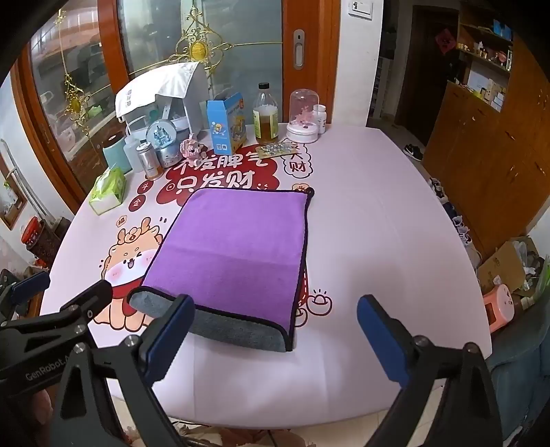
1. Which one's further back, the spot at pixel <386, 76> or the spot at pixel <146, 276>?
The spot at pixel <386, 76>
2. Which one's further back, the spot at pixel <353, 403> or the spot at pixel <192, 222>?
The spot at pixel <192, 222>
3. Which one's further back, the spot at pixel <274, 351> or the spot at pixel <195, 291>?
The spot at pixel <195, 291>
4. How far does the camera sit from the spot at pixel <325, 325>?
11.9 inches
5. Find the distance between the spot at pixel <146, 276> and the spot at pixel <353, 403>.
16.6 inches
